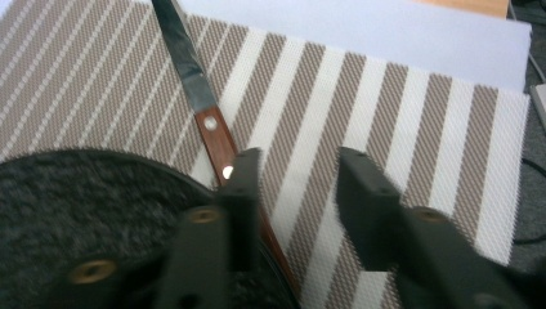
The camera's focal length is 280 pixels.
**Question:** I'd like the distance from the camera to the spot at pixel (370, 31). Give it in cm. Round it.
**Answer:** The depth is 16 centimeters.

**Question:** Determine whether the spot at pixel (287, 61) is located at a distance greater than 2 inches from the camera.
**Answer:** yes

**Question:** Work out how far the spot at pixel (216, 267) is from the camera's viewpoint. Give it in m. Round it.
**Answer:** Roughly 0.05 meters from the viewpoint.

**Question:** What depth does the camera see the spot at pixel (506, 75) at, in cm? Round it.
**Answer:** About 14 centimeters.

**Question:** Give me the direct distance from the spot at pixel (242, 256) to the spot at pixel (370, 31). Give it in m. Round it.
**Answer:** Just about 0.14 meters.

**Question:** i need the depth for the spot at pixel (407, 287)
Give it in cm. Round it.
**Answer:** Depth: 7 centimeters.

